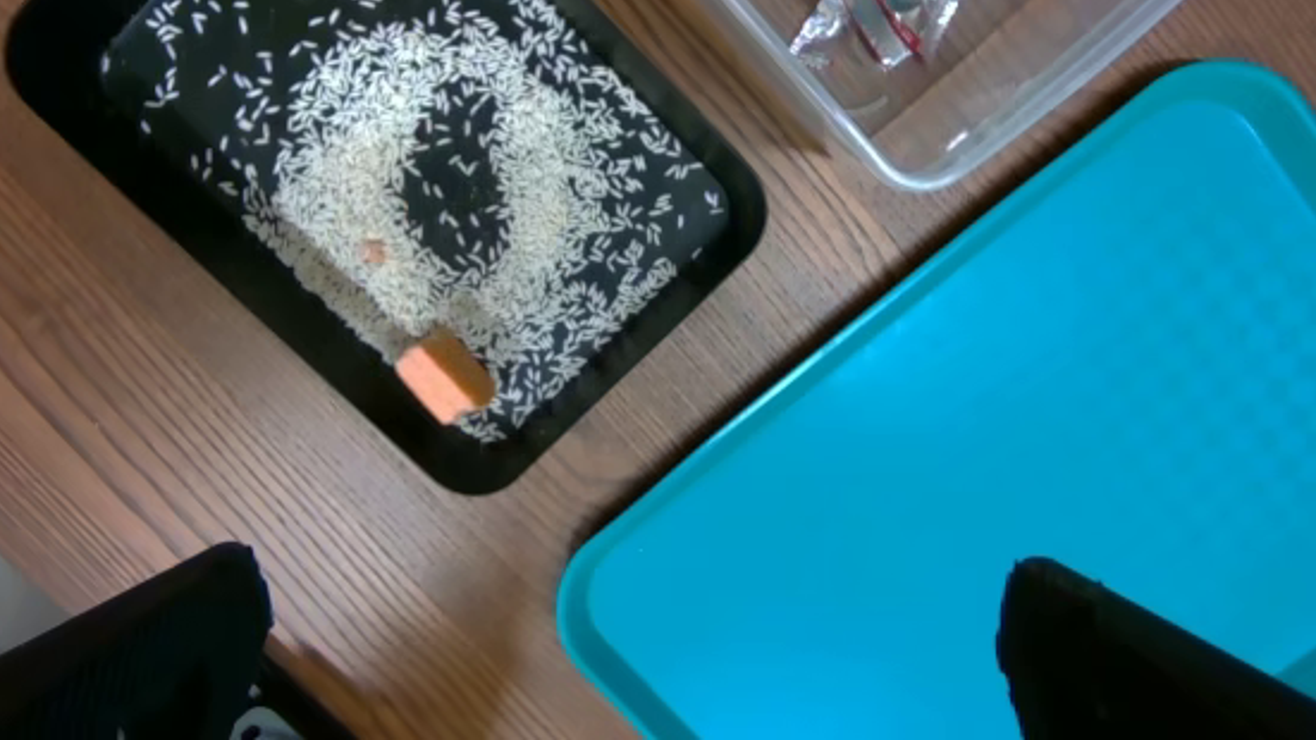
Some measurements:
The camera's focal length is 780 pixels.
Can the hand, opened 2 centimetres, get around the orange cube?
no

Judging from the image, how far is the red packet at x=889, y=27 from the black tray at x=60, y=25? A rough figure will do. Answer in a sentence.
It comes to 34 centimetres.

